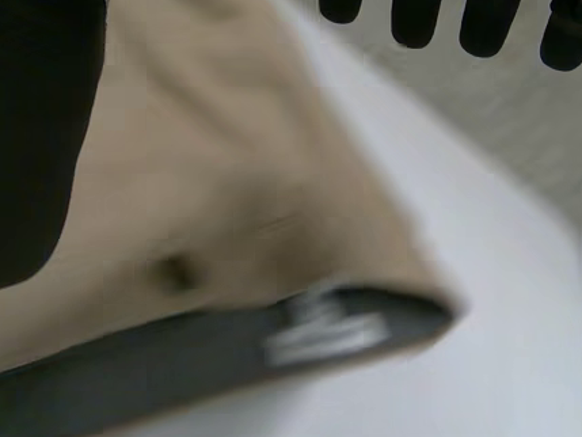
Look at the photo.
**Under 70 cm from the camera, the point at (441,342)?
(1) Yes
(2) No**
(1) Yes

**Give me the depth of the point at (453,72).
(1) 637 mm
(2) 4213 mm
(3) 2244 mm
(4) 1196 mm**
(1) 637 mm

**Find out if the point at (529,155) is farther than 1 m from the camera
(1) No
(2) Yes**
(1) No

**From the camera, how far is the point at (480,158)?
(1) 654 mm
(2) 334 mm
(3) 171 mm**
(1) 654 mm

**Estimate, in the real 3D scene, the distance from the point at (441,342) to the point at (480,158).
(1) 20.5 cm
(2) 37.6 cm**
(2) 37.6 cm

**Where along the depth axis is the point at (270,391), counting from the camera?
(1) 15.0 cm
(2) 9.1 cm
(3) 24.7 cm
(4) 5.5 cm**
(3) 24.7 cm

